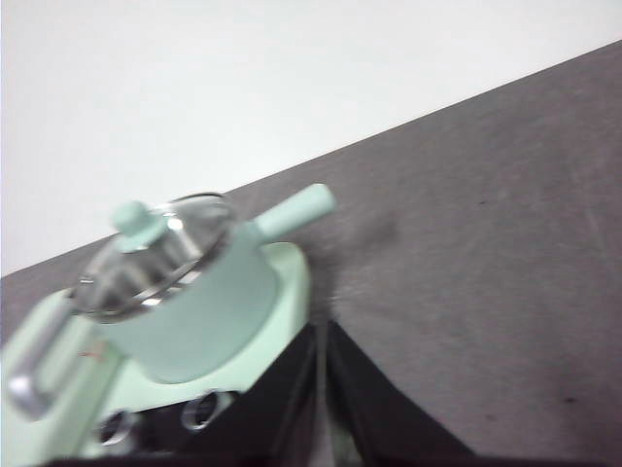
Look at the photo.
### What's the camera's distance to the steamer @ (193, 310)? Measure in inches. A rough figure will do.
13 inches

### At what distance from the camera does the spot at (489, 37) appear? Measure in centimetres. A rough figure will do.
65 centimetres

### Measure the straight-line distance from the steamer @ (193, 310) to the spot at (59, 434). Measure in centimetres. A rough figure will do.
15 centimetres

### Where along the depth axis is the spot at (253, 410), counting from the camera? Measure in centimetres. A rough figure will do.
8 centimetres

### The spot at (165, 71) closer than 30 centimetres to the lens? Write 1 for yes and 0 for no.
0

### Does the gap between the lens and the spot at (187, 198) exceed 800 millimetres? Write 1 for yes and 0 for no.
0

